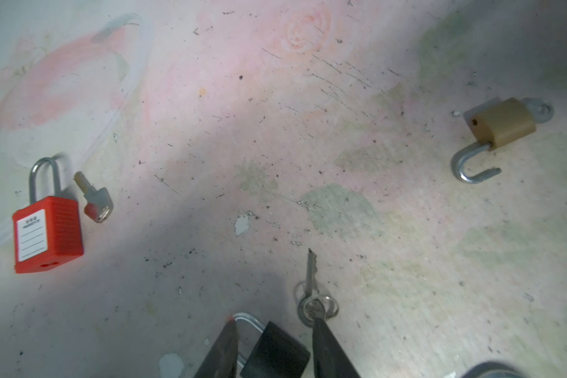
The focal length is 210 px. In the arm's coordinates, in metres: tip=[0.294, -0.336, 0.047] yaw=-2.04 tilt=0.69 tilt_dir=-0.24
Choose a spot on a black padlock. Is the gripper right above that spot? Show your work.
Black padlock: at (275, 355)
Where the gripper would land: (282, 307)
Offset right in the image ≈ -0.002 m
Offset up in the image ≈ -0.021 m
Image right, in the arm's axes = (cos(yaw), sin(yaw)) = (cos(-2.04), sin(-2.04)) = (-0.452, -0.892)
Image up, in the arm's axes = (-sin(yaw), cos(yaw)) = (0.892, -0.452)
Move = offset right × image right + offset up × image up = -0.002 × (-0.452, -0.892) + (-0.021) × (0.892, -0.452) = (-0.018, 0.011) m
Goal = tip + move = (0.294, -0.336) + (-0.018, 0.011) = (0.276, -0.325) m
Length of the move = √((-0.018)² + 0.011²) = 0.021 m
Lined up (within 0.02 m)? 0.021 ≥ 0.02, so no
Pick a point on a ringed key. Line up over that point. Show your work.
Ringed key: at (312, 303)
Where the gripper would land: (282, 307)
Offset right in the image ≈ 0.019 m
Offset up in the image ≈ 0.003 m
Image right, in the arm's axes = (cos(yaw), sin(yaw)) = (cos(-2.04), sin(-2.04)) = (-0.452, -0.892)
Image up, in the arm's axes = (-sin(yaw), cos(yaw)) = (0.892, -0.452)
Move = offset right × image right + offset up × image up = 0.019 × (-0.452, -0.892) + 0.003 × (0.892, -0.452) = (-0.006, -0.018) m
Goal = tip + move = (0.294, -0.336) + (-0.006, -0.018) = (0.288, -0.354) m
Length of the move = √((-0.006)² + (-0.018)²) = 0.019 m
Lined up before moving (within 0.02 m)? 0.019 < 0.02, so yes
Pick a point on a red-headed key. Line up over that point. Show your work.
Red-headed key: at (94, 200)
Where the gripper would land: (282, 307)
Offset right in the image ≈ -0.154 m
Offset up in the image ≈ 0.071 m
Image right, in the arm's axes = (cos(yaw), sin(yaw)) = (cos(-2.04), sin(-2.04)) = (-0.452, -0.892)
Image up, in the arm's axes = (-sin(yaw), cos(yaw)) = (0.892, -0.452)
Move = offset right × image right + offset up × image up = -0.154 × (-0.452, -0.892) + 0.071 × (0.892, -0.452) = (0.133, 0.105) m
Goal = tip + move = (0.294, -0.336) + (0.133, 0.105) = (0.427, -0.231) m
Length of the move = √(0.133² + 0.105²) = 0.169 m
Lined up before moving (within 0.02 m)? 0.169 ≥ 0.02, so no
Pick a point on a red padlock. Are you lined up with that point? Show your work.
Red padlock: at (47, 233)
Where the gripper would land: (282, 307)
Offset right in the image ≈ -0.171 m
Offset up in the image ≈ 0.046 m
Image right, in the arm's axes = (cos(yaw), sin(yaw)) = (cos(-2.04), sin(-2.04)) = (-0.452, -0.892)
Image up, in the arm's axes = (-sin(yaw), cos(yaw)) = (0.892, -0.452)
Move = offset right × image right + offset up × image up = -0.171 × (-0.452, -0.892) + 0.046 × (0.892, -0.452) = (0.118, 0.132) m
Goal = tip + move = (0.294, -0.336) + (0.118, 0.132) = (0.412, -0.204) m
Length of the move = √(0.118² + 0.132²) = 0.177 m
Lined up (within 0.02 m)? 0.177 ≥ 0.02, so no
